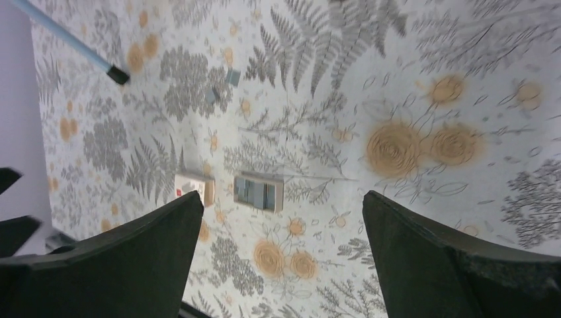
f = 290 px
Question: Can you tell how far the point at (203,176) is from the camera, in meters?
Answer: 0.349

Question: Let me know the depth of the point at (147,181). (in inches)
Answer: 16.4

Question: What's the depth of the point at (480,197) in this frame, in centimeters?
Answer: 19.6

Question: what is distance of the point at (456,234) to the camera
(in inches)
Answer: 3.5

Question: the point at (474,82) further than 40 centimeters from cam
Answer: Nope

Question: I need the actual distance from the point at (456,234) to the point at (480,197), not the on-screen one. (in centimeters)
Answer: 13.4

